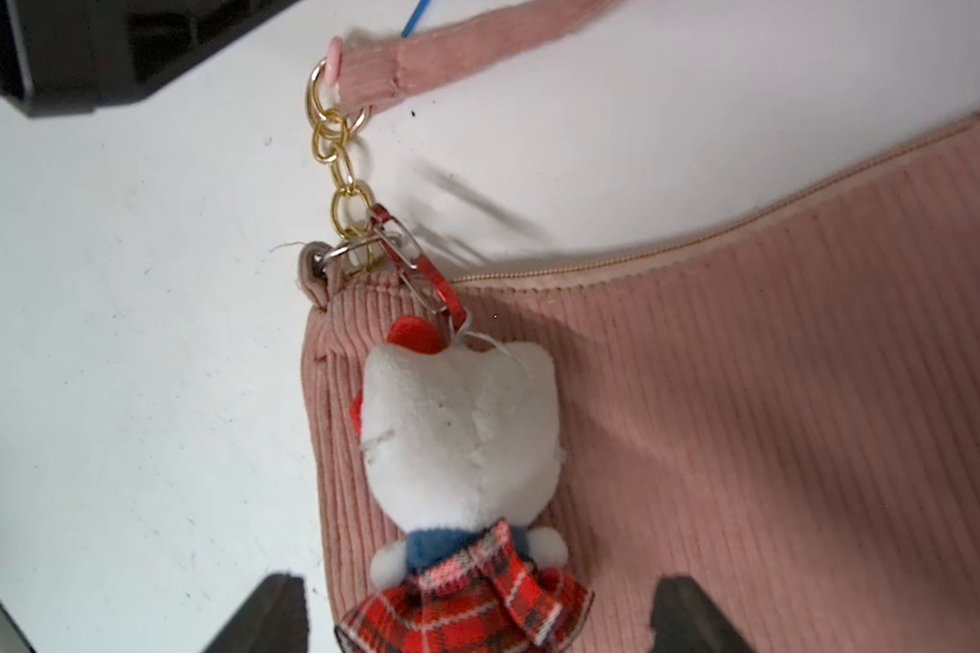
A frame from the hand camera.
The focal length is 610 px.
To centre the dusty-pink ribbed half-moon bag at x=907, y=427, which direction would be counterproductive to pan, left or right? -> left
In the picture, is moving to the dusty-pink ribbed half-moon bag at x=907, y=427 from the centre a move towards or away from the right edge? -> towards
